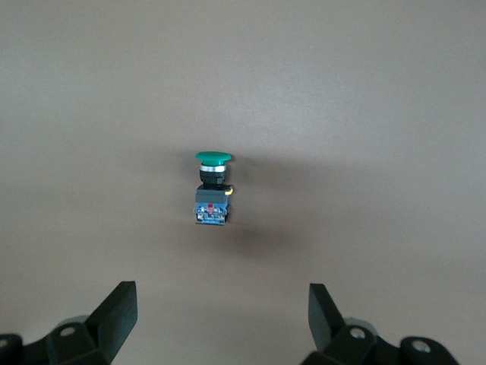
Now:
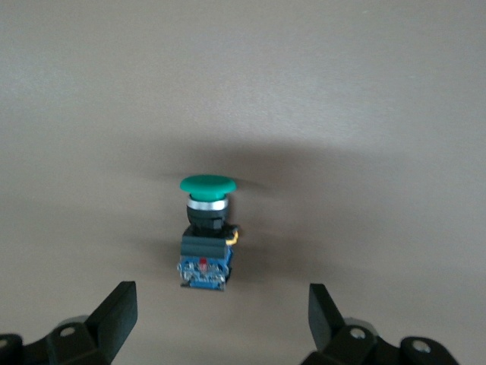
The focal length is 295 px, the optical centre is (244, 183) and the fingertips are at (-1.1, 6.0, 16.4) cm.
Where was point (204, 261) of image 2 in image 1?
[211, 206]
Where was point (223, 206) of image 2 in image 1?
[223, 169]
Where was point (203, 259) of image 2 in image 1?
[210, 204]
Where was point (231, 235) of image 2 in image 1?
[228, 189]
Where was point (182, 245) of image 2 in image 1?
[197, 196]
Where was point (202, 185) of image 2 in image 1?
[209, 155]
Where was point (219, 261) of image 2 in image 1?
[220, 205]
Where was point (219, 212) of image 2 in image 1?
[220, 173]
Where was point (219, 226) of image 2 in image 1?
[220, 182]
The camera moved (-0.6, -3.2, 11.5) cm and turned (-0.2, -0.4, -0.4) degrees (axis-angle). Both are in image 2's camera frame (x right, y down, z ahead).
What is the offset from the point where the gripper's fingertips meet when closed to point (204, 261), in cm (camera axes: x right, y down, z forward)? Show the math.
Same point in image 1: (211, 206)
Lens distortion: small
Corrected for the turn = (211, 206) rotated by (0.2, 0.4, 0.4) degrees = (213, 205)
Shift in y = 205 - 261 = -56 px
Pixels from centre = 205 - 183 = 22 px
Depth = (focal length * move down - pixels from centre * move ahead) / shift = (295 * (-3.2) - 22 * 11.5) / (-56) = (-944 - 253) / (-56) = -1197 / (-56) = 21.4 cm
Right of the camera = (x - centre x) * depth / focal length = (204 - 244) * 21.4 / 295 = -2.9 cm
Down from the camera = (y - centre y) * depth / focal length = (261 - 183) * 21.4 / 295 = 5.7 cm
Offset = (right, down, depth) - fingertips = (-2.9, 5.7, 21.4) - (-1.1, 6.0, 16.4) = (-1.8, -0.3, 5.0) cm
Would closing now pinch that exact spot? no
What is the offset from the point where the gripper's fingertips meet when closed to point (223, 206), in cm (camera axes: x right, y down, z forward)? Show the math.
Same point in image 1: (223, 169)
Lens distortion: small
Corrected for the turn = (223, 169) rotated by (0.2, 0.4, 0.4) degrees = (225, 168)
Shift in y = 168 - 206 = -38 px
Pixels from centre = 168 - 183 = -15 px
Depth = (focal length * move down - pixels from centre * move ahead) / shift = (295 * (-3.2) - (-15) * 11.5) / (-38) = (-944 - (-172.5)) / (-38) = -771.5 / (-38) = 20.3 cm
Right of the camera = (x - centre x) * depth / focal length = (223 - 244) * 20.3 / 295 = -1.4 cm
Down from the camera = (y - centre y) * depth / focal length = (206 - 183) * 20.3 / 295 = 1.6 cm
Offset = (right, down, depth) - fingertips = (-1.4, 1.6, 20.3) - (-1.1, 6.0, 16.4) = (-0.3, -4.4, 3.9) cm
Would closing now pinch that exact spot? no
